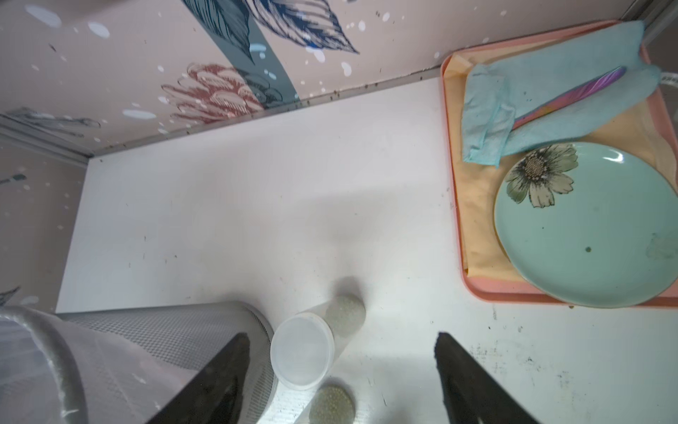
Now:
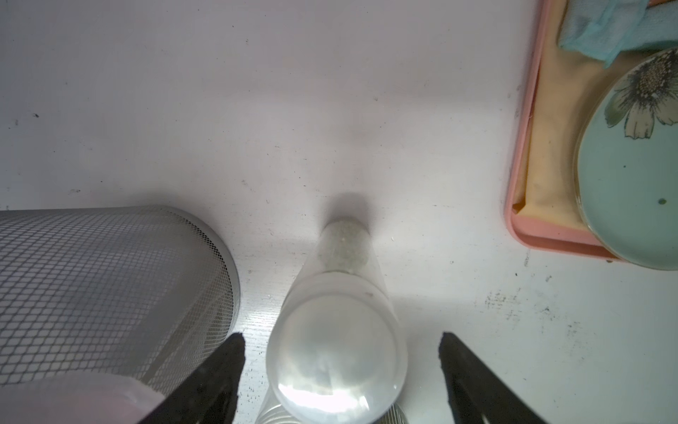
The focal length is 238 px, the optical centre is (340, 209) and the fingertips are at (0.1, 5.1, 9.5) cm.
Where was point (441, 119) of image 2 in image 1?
[400, 217]
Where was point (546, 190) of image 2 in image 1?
[484, 254]
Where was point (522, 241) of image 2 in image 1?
[480, 297]
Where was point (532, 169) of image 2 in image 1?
[466, 241]
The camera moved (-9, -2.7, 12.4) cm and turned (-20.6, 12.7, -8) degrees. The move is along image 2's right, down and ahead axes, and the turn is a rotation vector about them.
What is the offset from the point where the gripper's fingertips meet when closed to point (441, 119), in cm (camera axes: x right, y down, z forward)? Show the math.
Same point in image 1: (400, 217)
Lens distortion: small
Without the rotation = (400, 217) rotated by (20.6, -12.7, 8) degrees = (352, 135)
Parallax in x = 352 - 441 = -89 px
Pixels from centre = 352 - 340 = 12 px
Depth = (focal length · move right - pixels from centre · move ahead) / parallax = (238 · (-9) - 12 · 12.4) / (-89) = (-2142 - 148.8) / (-89) = -2290.8 / (-89) = 25.7 cm
Right of the camera ≈ 11.0 cm
Down from the camera ≈ -9.1 cm
Offset = (right, down, depth) - fingertips = (11.0, -9.1, 25.7) - (0.1, 5.1, 9.5) = (10.9, -14.2, 16.2) cm
Between the fingers? no
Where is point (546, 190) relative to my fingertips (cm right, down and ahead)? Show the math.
Same point in image 1: (484, 254)
Lens distortion: small
Without the rotation = (484, 254) rotated by (20.6, -12.7, 8) degrees = (417, 181)
Parallax in x = 417 - 546 = -129 px
Pixels from centre = 417 - 340 = 77 px
Depth = (focal length · move right - pixels from centre · move ahead) / parallax = (238 · (-9) - 77 · 12.4) / (-129) = (-2142 - 954.8) / (-129) = -3096.8 / (-129) = 24.0 cm
Right of the camera ≈ 20.9 cm
Down from the camera ≈ -1.8 cm
Offset = (right, down, depth) - fingertips = (20.9, -1.8, 24.0) - (0.1, 5.1, 9.5) = (20.8, -6.9, 14.5) cm
Between the fingers? no
